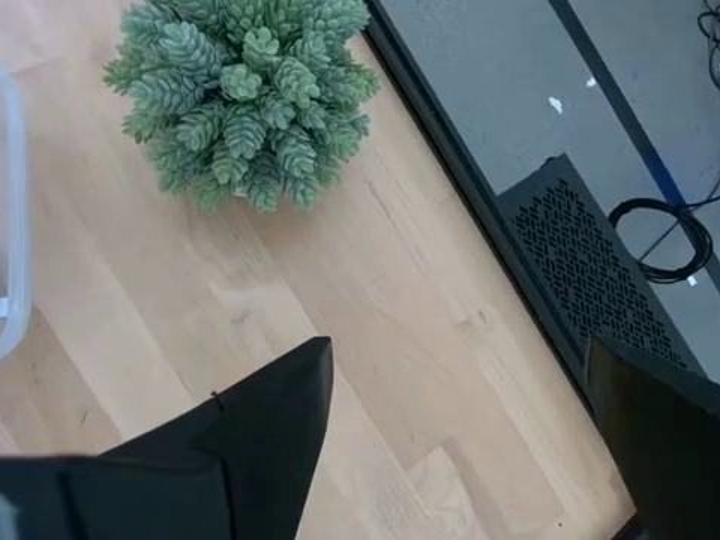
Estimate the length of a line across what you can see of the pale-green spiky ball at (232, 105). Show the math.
Actual size ≈ 11.8 cm
Edge pixels: (135, 105), (359, 105)
Size in the image = 359 - 135 = 224 px
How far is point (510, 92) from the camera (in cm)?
147.2
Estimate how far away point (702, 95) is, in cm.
172.9
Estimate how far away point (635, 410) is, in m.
0.085
